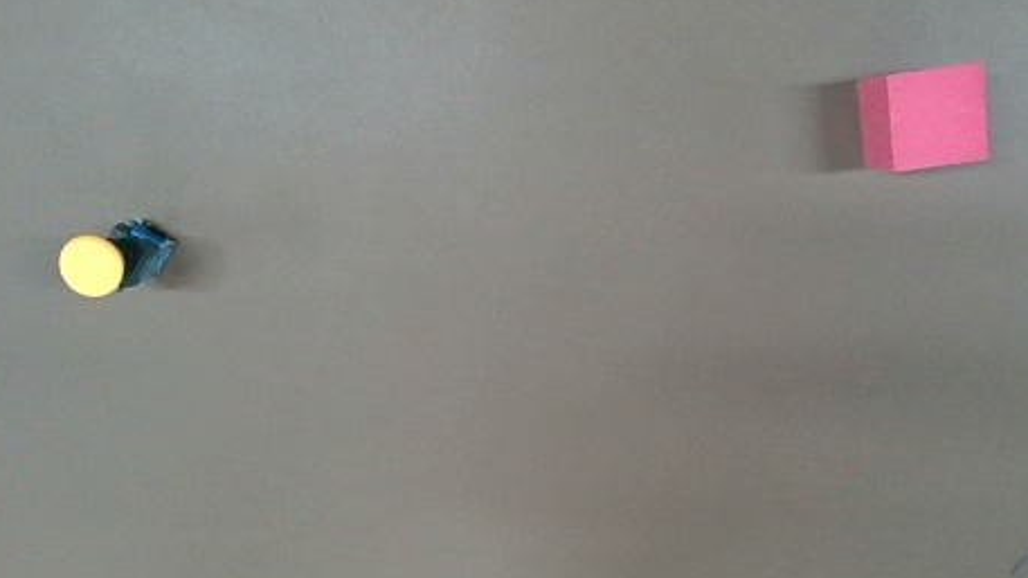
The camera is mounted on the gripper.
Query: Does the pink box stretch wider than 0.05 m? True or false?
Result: true
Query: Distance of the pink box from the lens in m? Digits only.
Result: 0.532
